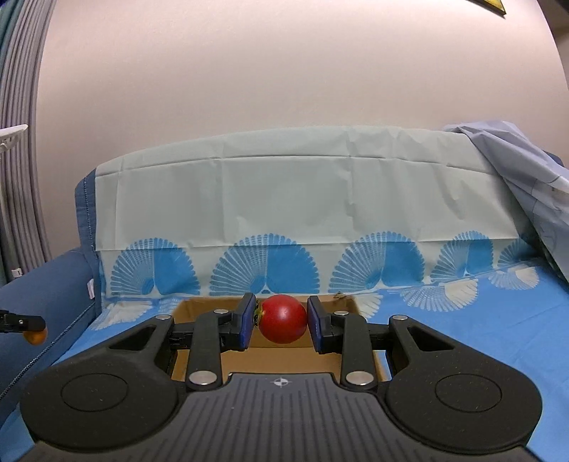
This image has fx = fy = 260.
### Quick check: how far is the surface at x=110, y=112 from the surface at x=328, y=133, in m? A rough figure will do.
Around 0.77 m

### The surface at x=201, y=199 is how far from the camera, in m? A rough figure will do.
Around 0.64 m

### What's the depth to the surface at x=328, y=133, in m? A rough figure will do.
Around 0.65 m

